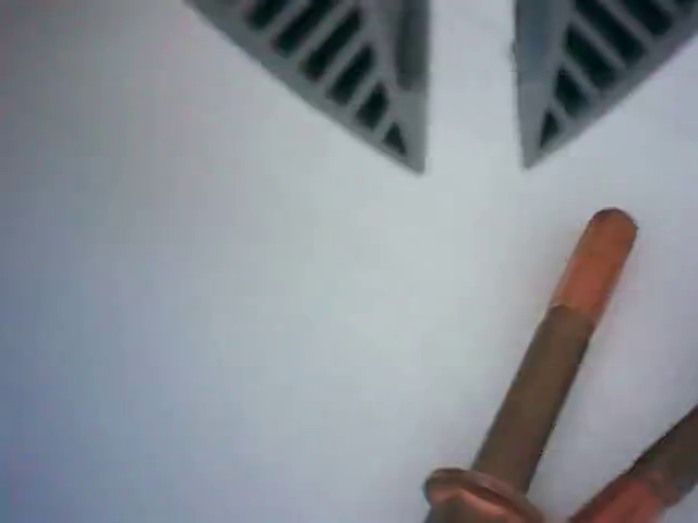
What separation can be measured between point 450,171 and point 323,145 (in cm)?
5.3

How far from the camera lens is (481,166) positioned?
0.191 metres

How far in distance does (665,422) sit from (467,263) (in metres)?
0.107

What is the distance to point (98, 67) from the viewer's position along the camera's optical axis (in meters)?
0.201

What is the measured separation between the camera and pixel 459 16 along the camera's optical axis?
175 mm

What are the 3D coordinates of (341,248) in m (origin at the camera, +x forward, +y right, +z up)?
(0.218, -0.003, 0.006)

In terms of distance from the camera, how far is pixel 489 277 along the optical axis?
20.6 cm

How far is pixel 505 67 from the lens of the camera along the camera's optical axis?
17.7 cm

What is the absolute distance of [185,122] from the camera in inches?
8.15

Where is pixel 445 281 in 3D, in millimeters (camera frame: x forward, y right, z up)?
(212, 42, -9)

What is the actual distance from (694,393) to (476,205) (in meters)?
0.118

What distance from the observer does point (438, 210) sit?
7.93 inches

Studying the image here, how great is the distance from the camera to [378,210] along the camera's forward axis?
207 mm

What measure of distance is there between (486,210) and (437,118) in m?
0.041

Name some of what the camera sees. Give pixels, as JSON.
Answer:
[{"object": "bolt", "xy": [545, 372]}]
